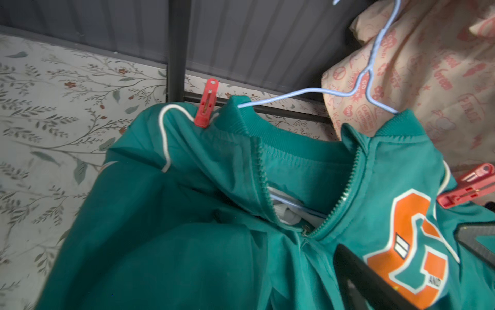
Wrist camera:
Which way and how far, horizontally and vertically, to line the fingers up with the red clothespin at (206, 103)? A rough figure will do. 2 inches left, 2 inches up.
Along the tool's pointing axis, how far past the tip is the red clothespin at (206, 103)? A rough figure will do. 5 inches.
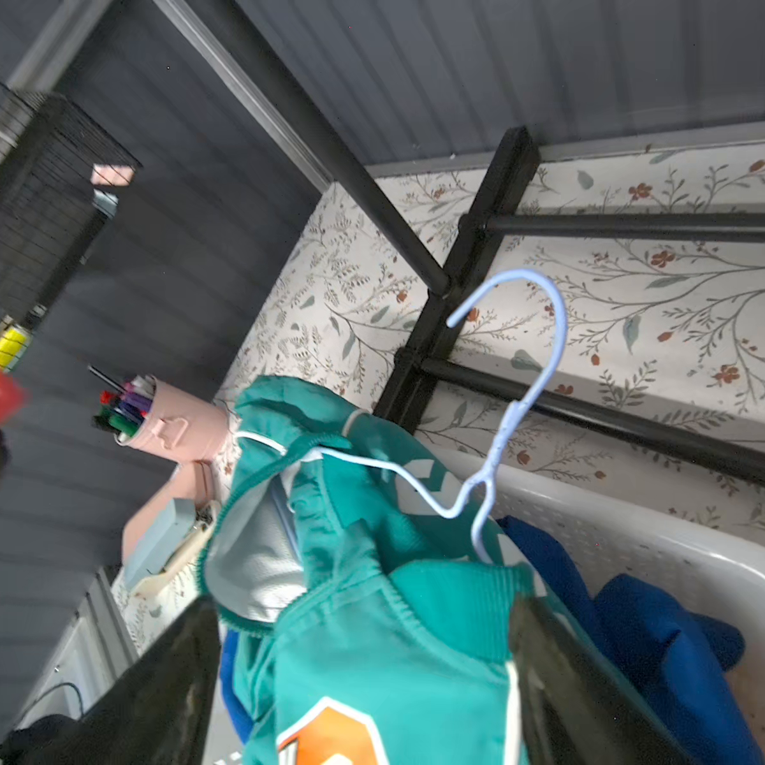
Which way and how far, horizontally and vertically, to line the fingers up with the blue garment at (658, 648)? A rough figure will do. 5 inches right, 4 inches down.
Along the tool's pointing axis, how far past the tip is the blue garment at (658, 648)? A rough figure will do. 2 inches.
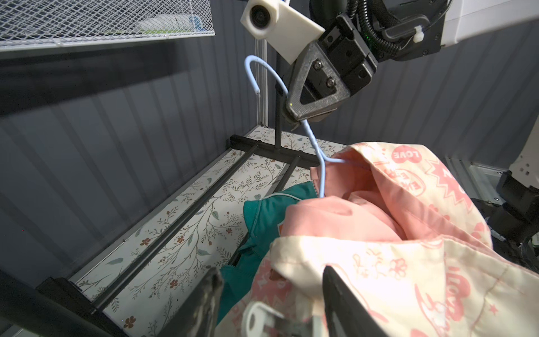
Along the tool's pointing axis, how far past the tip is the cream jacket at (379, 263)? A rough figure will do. 1 inch.
